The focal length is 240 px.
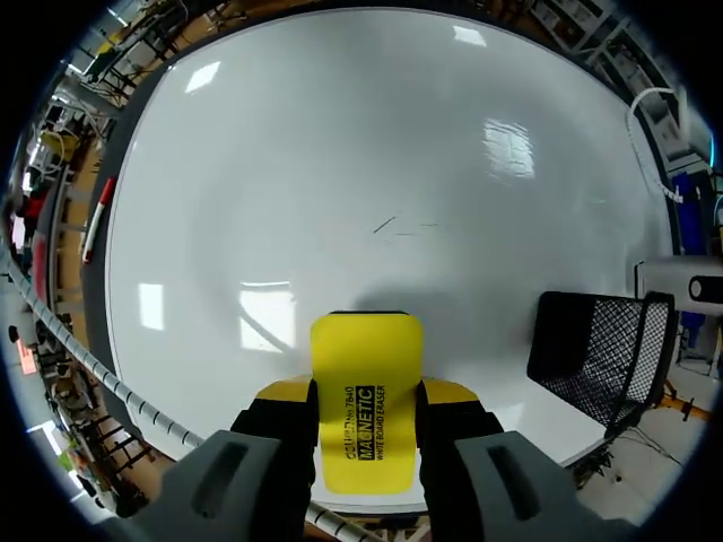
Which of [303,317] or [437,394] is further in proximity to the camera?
[303,317]

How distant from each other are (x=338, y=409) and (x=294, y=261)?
0.100 meters

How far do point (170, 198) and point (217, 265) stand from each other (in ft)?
0.322

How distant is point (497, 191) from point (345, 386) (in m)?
0.163

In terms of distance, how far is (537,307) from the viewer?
14.8cm

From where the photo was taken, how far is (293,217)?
0.154 meters

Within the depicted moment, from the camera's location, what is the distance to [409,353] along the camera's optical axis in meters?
0.092

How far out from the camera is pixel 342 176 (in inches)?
6.05

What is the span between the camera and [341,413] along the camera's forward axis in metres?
0.089

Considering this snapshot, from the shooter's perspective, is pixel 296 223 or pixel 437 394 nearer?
pixel 437 394

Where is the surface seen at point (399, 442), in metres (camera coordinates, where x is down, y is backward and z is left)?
(0.075, -0.088, -0.014)

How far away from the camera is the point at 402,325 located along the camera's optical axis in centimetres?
9.3

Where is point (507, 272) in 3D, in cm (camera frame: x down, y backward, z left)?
(-0.3, -14.9, -10.0)

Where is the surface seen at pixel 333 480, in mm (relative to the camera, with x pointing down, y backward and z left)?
(101, -85, 17)

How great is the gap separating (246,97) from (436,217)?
0.681 feet

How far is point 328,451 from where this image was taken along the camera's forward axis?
3.44 inches

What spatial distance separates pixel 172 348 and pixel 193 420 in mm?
78

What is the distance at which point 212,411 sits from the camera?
15.6 cm

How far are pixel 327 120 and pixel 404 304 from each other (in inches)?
5.89

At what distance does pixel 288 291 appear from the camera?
154mm
